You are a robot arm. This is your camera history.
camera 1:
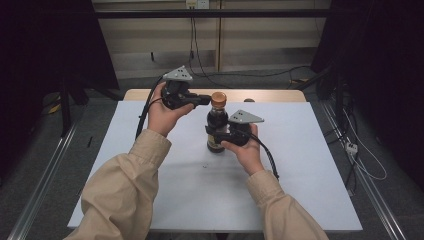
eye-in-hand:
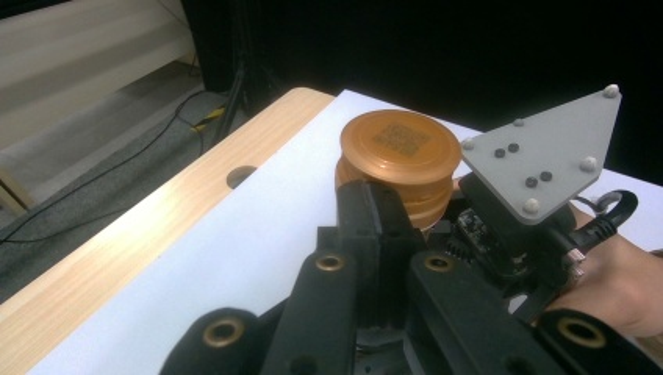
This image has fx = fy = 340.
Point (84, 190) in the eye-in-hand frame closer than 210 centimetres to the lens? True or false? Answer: true
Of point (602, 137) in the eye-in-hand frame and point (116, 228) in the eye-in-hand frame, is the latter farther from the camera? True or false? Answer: true
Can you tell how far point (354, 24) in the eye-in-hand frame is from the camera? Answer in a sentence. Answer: Seen from the camera, point (354, 24) in the eye-in-hand frame lies at a depth of 99.9 centimetres.
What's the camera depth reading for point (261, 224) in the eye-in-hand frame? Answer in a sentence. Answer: The camera sees point (261, 224) in the eye-in-hand frame at a depth of 38.6 centimetres.
